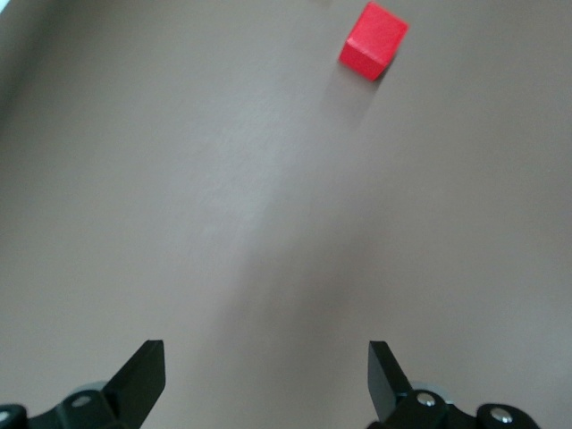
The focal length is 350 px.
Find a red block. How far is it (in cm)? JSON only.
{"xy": [376, 36], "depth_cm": 34.7}
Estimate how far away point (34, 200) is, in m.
0.37
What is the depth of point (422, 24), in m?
0.40
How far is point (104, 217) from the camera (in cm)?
37.2
